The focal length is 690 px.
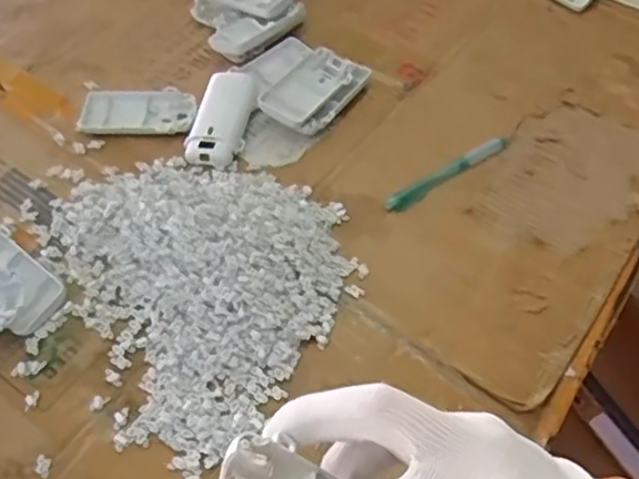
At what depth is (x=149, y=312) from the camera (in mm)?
483

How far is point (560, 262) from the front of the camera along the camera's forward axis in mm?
521

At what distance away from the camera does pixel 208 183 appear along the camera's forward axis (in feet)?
1.80

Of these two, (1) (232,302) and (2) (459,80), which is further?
(2) (459,80)

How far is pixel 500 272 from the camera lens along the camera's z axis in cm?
51.1

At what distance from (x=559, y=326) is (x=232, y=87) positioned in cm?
32.5

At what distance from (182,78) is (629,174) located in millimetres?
400

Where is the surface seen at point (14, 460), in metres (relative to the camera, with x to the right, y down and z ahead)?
(-0.189, 0.138, 0.429)

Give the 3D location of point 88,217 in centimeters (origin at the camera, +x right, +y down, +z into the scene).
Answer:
(-17.6, -1.6, 52.7)

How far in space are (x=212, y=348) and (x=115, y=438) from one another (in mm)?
82

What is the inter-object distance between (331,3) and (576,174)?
292 millimetres

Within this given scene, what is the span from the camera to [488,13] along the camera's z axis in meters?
0.67

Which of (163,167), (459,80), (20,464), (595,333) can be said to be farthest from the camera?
(459,80)

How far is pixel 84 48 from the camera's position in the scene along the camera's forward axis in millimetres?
653

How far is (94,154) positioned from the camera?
1.876 feet

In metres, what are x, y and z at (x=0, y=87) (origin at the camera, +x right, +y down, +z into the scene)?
(-0.284, -0.136, 0.617)

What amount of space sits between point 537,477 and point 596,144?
1.309ft

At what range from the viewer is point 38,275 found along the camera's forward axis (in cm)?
48.8

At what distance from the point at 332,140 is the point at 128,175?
0.17m

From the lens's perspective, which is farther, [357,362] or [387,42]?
[387,42]

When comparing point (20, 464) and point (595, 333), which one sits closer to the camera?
point (20, 464)

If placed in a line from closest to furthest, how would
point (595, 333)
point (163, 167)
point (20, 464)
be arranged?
point (20, 464) → point (595, 333) → point (163, 167)

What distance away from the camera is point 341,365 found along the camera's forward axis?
470 mm
